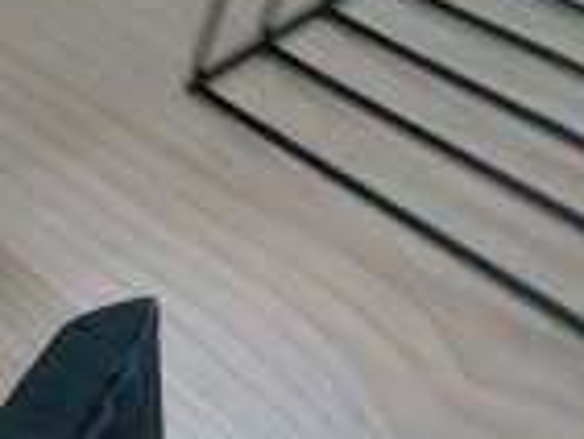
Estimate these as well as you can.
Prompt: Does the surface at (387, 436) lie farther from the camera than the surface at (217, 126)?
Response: No

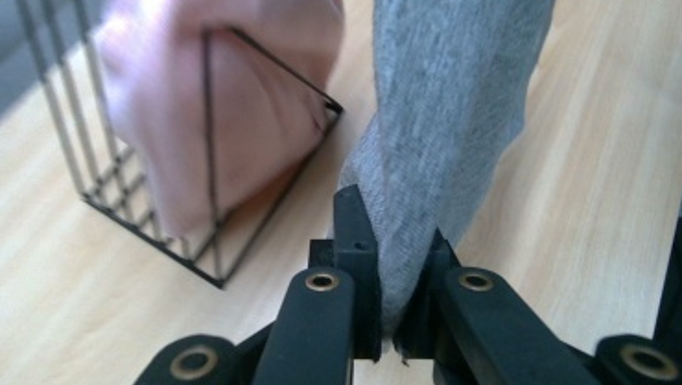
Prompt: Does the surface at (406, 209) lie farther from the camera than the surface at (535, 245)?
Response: No

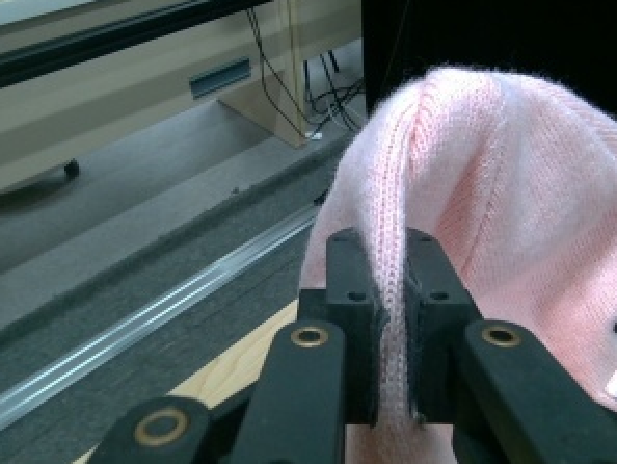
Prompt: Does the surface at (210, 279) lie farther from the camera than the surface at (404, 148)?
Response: Yes

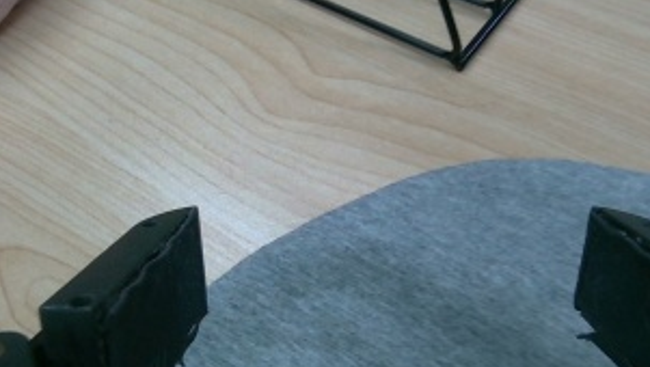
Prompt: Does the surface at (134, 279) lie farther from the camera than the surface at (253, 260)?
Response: No

